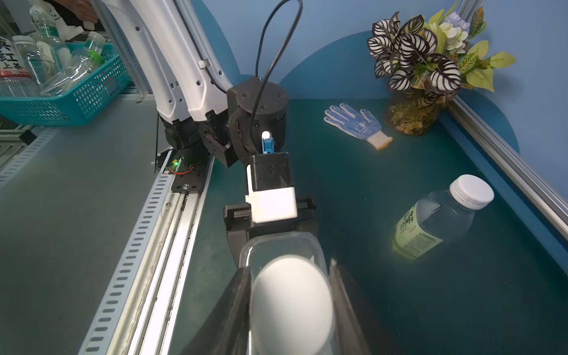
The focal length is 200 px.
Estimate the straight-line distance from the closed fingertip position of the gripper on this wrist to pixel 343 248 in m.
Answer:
0.346

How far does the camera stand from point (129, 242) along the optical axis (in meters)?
0.399

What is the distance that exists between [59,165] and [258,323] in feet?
2.366

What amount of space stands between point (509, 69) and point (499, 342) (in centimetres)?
56.2

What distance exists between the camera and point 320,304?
0.079 meters

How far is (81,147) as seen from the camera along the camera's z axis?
0.555 metres

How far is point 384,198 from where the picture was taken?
1.576 feet

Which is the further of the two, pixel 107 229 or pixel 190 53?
pixel 107 229

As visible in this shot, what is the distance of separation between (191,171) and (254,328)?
0.482m

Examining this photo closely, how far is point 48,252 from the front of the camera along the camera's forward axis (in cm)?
38.2

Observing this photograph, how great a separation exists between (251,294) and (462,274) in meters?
0.480

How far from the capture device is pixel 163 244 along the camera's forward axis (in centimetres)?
39.8

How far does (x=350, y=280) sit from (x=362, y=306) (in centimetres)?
1.3

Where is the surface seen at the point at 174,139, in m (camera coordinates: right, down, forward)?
(-0.236, -0.054, 0.427)

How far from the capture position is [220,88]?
0.949 ft

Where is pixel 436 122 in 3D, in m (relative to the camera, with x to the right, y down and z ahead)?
(0.515, -0.137, 0.673)

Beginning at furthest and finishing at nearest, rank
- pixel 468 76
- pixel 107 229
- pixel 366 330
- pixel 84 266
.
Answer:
pixel 468 76 > pixel 107 229 > pixel 84 266 > pixel 366 330

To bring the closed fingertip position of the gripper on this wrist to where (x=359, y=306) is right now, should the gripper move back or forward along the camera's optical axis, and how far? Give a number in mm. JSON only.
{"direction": "back", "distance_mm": 26}

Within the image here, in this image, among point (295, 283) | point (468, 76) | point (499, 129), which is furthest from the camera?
point (499, 129)

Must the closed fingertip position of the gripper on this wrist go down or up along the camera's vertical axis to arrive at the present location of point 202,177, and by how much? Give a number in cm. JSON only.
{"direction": "up", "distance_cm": 2.7}

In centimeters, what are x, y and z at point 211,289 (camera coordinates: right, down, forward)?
(-13.0, 20.3, 35.2)

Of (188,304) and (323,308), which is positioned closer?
(323,308)

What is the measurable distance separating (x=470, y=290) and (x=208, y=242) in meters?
0.497

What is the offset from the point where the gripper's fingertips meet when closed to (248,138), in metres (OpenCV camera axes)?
(-0.047, -0.081, 0.133)

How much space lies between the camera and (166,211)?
0.443m

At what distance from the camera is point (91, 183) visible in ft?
1.583

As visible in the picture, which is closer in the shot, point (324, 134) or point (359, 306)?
point (359, 306)
